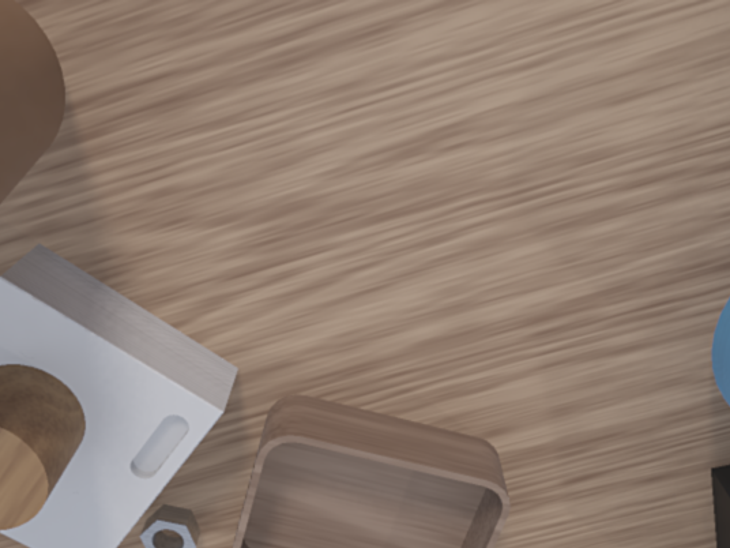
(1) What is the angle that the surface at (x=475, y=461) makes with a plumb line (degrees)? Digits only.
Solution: 0
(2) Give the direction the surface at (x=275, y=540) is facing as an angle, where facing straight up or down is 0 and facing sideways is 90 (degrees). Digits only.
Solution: 0
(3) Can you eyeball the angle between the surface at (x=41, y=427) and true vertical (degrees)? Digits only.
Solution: 0
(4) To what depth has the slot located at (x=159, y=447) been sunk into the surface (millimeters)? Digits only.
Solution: 4
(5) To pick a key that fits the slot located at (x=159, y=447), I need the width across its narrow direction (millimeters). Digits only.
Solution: 9
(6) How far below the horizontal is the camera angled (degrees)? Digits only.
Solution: 68
